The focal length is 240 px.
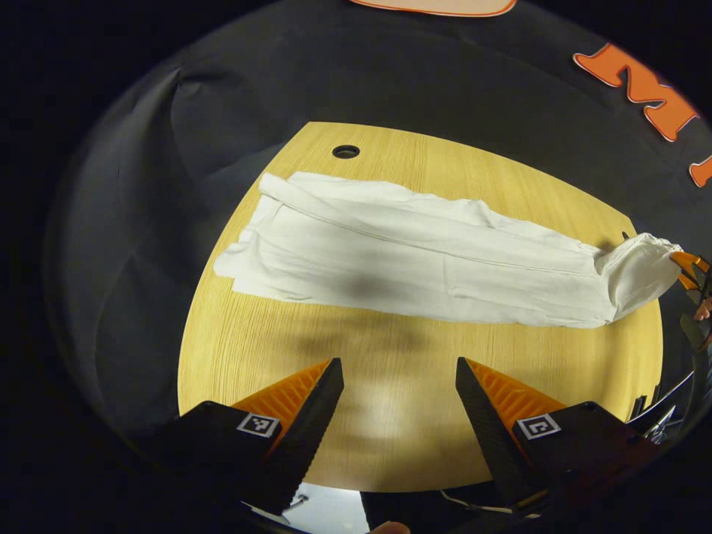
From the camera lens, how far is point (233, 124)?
1.018ft

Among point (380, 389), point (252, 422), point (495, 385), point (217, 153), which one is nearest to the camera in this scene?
point (252, 422)

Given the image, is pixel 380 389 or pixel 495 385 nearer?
pixel 495 385

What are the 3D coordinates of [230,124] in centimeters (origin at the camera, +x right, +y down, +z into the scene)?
(-24.2, -28.3, 30.7)

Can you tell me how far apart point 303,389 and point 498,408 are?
9.5 cm

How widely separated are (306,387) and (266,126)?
1.543 ft

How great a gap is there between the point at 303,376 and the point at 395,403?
0.476 feet

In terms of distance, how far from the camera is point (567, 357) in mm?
210

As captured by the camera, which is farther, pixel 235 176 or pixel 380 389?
pixel 235 176

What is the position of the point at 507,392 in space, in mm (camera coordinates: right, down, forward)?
(71, 72, 84)

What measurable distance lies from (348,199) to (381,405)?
0.930 ft

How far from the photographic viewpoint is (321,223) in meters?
0.29

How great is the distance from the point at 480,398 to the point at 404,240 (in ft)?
0.71

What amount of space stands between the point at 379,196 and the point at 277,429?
299 mm

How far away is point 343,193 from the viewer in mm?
304

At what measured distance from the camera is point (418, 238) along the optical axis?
10.84 inches

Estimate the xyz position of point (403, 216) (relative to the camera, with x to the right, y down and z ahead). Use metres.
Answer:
(0.057, -0.071, 0.281)

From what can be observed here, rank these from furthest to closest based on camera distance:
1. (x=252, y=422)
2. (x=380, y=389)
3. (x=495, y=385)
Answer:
(x=380, y=389) > (x=495, y=385) > (x=252, y=422)

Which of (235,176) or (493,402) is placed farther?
(235,176)

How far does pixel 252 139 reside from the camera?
1.210 ft

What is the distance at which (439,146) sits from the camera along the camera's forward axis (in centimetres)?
37.4

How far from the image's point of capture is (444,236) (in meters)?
0.27

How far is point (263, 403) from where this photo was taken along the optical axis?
90mm
